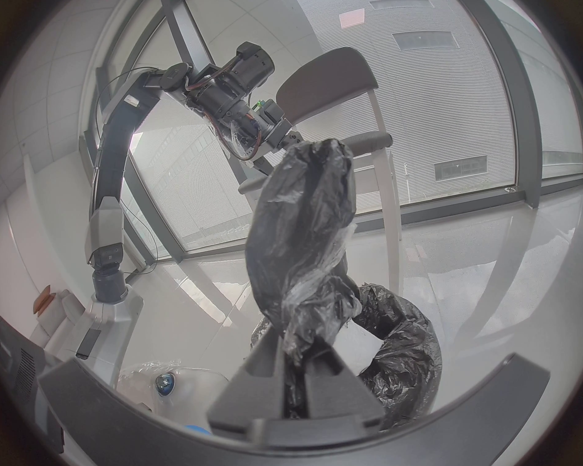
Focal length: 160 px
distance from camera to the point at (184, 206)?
Maybe 119.0 cm.
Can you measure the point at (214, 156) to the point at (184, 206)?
Around 60.2 cm, point to point.
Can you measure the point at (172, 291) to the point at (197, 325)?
I'd say 65.0 cm.
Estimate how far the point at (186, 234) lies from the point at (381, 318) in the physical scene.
163.1 cm or so.
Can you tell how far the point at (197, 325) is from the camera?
65.0 cm, roughly.
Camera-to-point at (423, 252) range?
The depth is 51.3 cm.
